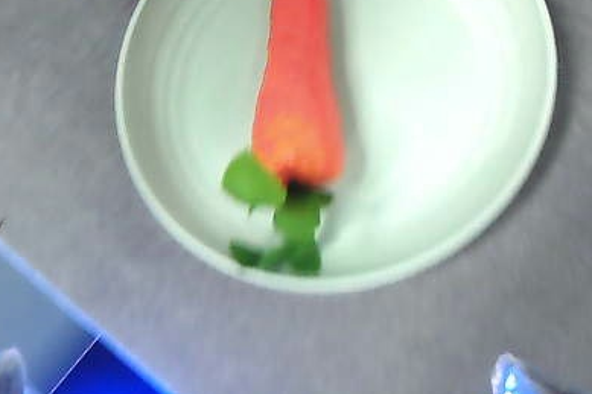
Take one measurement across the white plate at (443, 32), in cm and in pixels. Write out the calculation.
Physical size ~ 19.8 cm
Edge pixels: (116, 85), (554, 85)
Size in pixels = 554 - 116 = 438 px
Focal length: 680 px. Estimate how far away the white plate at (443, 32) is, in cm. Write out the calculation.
Depth = focal length * physical size / size in pixels = 680 * 19.8 / 438 = 30.7 cm
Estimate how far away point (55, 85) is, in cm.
36.9
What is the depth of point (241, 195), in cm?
27.2
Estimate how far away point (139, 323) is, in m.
0.339
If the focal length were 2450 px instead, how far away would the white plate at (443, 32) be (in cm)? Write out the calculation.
Depth = focal length * physical size / size in pixels = 2450 * 19.8 / 438 = 110.8 cm
